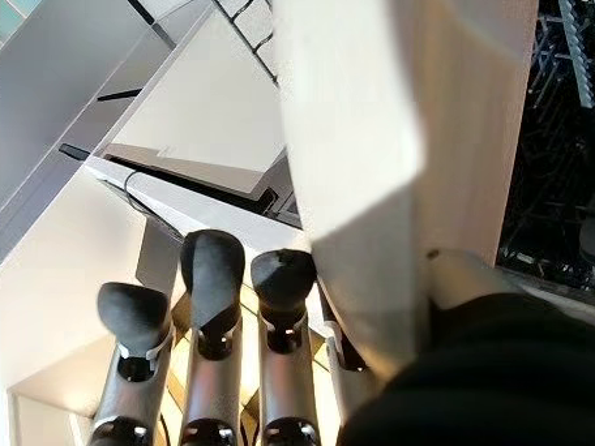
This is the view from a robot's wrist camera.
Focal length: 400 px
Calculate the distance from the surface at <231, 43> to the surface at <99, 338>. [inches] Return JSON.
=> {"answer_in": 35.3}
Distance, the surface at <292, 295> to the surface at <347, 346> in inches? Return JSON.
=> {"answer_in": 0.7}
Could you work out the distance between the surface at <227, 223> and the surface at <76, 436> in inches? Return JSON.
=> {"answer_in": 39.3}
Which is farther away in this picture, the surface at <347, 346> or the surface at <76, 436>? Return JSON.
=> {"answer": "surface at <76, 436>"}
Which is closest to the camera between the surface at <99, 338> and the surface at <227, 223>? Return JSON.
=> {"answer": "surface at <227, 223>"}
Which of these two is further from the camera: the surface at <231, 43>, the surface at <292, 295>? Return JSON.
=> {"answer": "surface at <231, 43>"}
